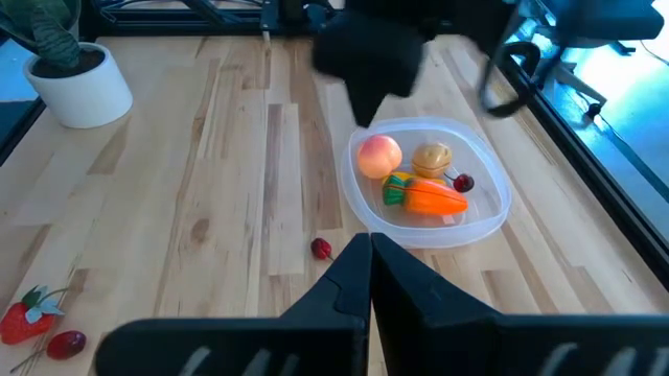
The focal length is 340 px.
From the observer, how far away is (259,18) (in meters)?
0.686

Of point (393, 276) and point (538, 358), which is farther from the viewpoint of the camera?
point (393, 276)

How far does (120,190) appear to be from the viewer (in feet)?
1.287

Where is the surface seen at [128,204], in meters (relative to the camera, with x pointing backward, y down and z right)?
(-0.370, 0.015, -0.231)

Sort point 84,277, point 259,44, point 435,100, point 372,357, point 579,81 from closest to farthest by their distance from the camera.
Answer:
point 372,357 < point 84,277 < point 435,100 < point 259,44 < point 579,81

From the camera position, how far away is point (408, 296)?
66 mm

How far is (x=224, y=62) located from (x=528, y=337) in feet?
2.128

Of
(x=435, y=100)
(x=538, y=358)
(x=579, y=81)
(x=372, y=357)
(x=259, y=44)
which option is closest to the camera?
(x=538, y=358)

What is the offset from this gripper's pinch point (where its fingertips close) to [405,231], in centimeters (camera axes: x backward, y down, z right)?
(-24.8, 2.4, 5.9)

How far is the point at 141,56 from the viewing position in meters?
0.595

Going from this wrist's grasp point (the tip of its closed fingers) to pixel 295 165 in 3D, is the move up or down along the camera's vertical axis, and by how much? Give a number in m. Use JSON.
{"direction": "up", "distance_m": 0.050}

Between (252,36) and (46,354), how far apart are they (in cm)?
58.7

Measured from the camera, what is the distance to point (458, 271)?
0.336m

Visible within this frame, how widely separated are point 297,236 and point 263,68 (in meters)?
0.360

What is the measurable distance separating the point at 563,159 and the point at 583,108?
231.9cm

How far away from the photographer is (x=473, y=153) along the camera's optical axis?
1.459 ft

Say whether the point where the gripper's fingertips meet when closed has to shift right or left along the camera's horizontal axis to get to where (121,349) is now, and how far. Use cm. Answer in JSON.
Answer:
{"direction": "left", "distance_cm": 3.4}

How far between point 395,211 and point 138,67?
50.6 cm

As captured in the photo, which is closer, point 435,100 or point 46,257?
point 46,257

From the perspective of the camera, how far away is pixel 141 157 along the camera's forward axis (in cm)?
43.3

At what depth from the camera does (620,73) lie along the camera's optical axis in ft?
8.409

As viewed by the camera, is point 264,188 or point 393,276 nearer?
point 393,276

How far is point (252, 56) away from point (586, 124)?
7.649ft

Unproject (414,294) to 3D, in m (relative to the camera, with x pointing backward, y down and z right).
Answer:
(-0.067, 0.020, 0.015)

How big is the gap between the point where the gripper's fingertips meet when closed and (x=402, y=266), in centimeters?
2.9

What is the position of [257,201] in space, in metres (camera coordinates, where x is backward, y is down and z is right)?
(-0.373, 0.011, -0.089)

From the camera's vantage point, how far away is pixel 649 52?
280.4cm
